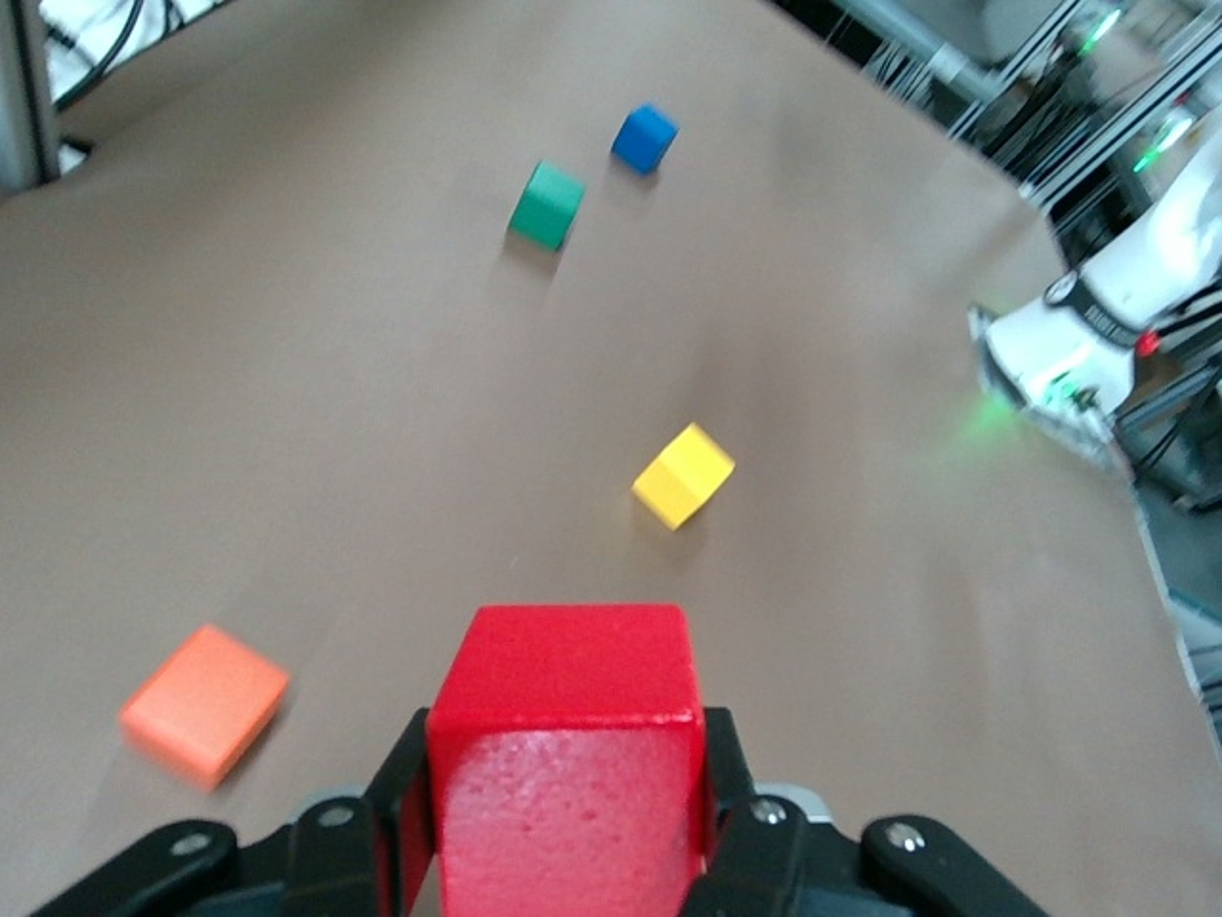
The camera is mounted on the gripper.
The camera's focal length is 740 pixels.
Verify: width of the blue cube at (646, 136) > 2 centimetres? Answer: Yes.
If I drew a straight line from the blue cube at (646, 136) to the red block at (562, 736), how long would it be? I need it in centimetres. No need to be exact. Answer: 80 centimetres.
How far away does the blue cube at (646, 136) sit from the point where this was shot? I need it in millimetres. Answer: 811 millimetres.
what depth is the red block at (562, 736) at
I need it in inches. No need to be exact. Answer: 5 inches.
